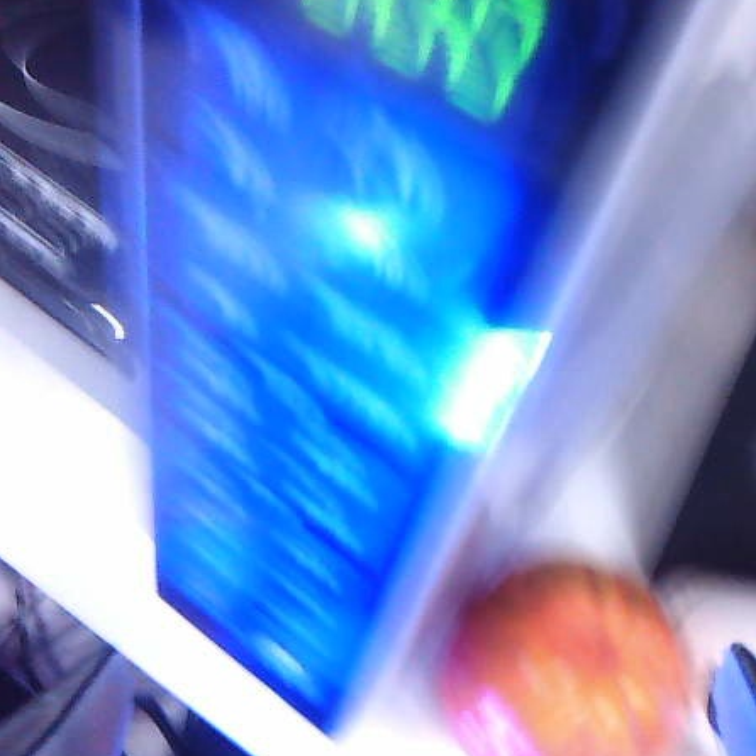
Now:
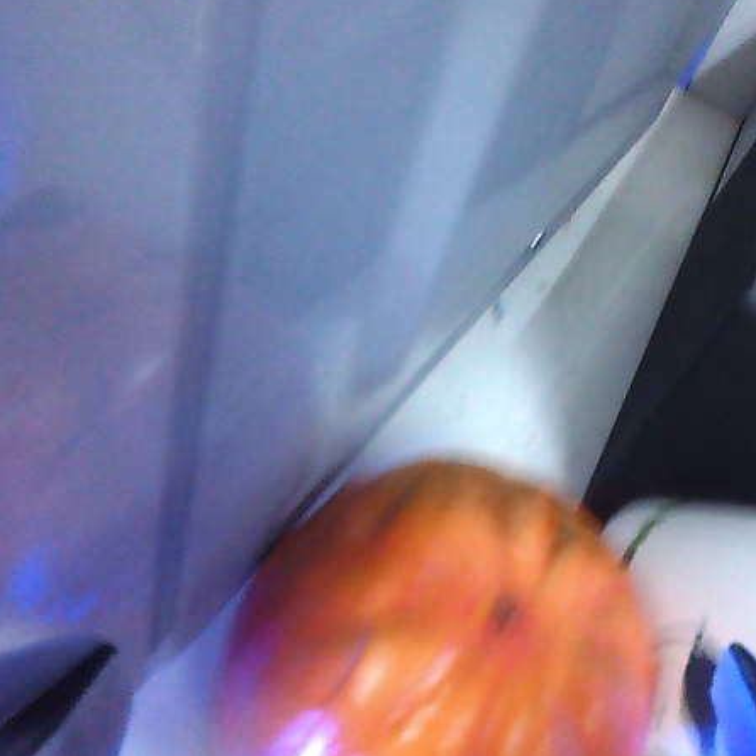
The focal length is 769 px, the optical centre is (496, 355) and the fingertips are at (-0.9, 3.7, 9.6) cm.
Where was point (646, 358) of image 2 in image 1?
[700, 474]
